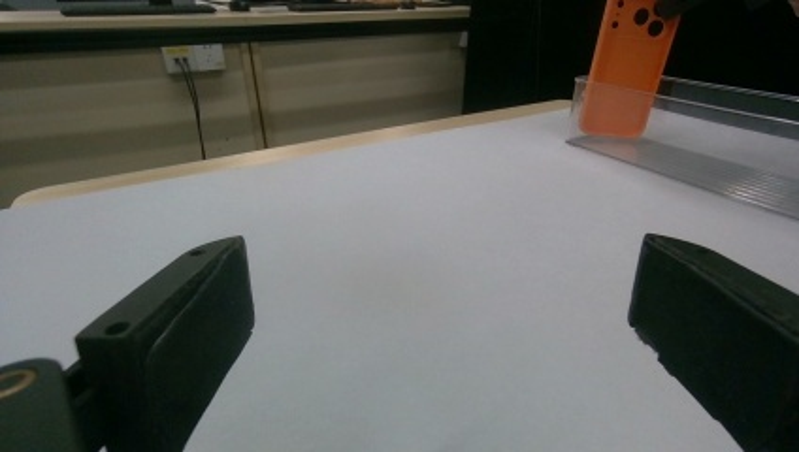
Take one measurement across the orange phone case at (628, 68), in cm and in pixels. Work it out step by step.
Actual size ≈ 7.0 cm
Edge pixels: (594, 60), (660, 76)
Size in the image = sqrt((660 - 594)^2 + (76 - 60)^2) = 68 px
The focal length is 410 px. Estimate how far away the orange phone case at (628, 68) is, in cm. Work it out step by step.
Depth = focal length * actual size / size in the image = 410 * 7.0 / 68 = 42.2 cm
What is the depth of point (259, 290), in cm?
24.3
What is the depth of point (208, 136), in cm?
136.4
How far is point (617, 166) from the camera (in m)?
0.417
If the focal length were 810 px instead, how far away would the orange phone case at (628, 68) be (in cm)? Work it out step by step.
Depth = focal length * actual size / size in the image = 810 * 7.0 / 68 = 83.4 cm
